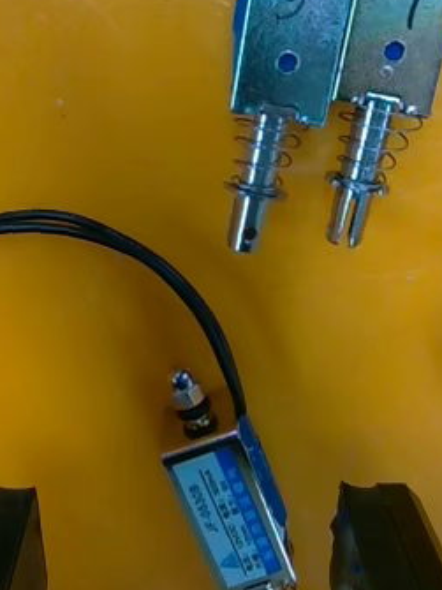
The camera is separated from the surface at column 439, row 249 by 11.5 centimeters.
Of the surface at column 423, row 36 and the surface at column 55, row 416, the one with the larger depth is the surface at column 55, row 416.
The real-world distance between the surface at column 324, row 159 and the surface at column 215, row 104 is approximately 1.9 centimeters.
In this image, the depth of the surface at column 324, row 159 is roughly 10.8 centimeters.
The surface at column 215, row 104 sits 10.5 centimeters from the camera.
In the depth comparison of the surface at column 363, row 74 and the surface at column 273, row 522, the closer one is the surface at column 363, row 74.
